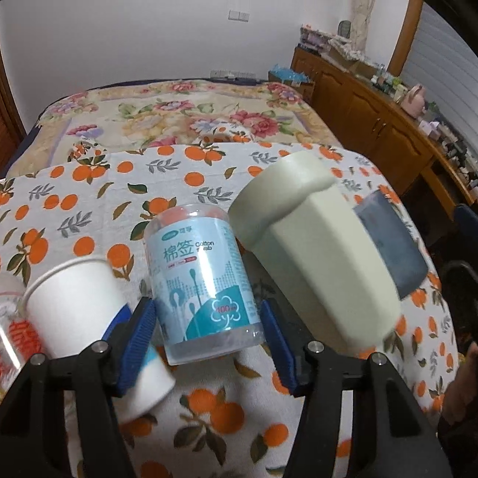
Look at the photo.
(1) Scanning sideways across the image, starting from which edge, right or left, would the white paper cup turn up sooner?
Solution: left
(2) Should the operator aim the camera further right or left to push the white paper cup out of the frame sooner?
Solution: right
